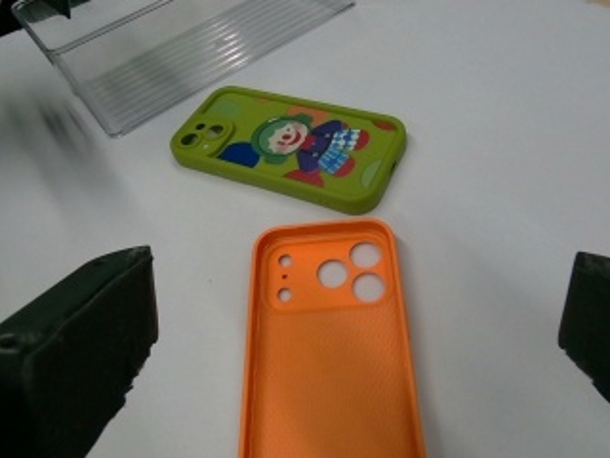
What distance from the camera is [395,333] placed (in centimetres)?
19.5

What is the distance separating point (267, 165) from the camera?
262mm

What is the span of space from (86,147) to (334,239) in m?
0.216

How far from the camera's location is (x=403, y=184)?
250mm

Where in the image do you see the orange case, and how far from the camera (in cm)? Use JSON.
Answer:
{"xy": [332, 344], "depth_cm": 19.7}

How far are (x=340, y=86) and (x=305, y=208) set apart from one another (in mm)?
118

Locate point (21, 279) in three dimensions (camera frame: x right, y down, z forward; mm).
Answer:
(-172, 31, 256)

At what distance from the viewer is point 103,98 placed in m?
0.341

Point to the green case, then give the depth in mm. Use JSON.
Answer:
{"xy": [294, 145], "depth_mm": 268}

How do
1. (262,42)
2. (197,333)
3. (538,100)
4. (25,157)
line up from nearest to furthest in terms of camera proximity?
(197,333), (538,100), (25,157), (262,42)

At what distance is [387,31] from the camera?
0.349m

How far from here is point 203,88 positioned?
0.339 meters

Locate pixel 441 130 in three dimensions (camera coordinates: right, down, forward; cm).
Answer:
(9.0, -6.5, 27.0)

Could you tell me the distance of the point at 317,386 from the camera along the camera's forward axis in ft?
0.613

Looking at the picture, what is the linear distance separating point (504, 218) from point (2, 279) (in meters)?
0.299

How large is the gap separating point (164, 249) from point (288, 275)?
0.268 feet

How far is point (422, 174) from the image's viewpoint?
252 mm

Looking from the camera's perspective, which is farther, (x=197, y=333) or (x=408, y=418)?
(x=197, y=333)

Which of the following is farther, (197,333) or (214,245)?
(214,245)
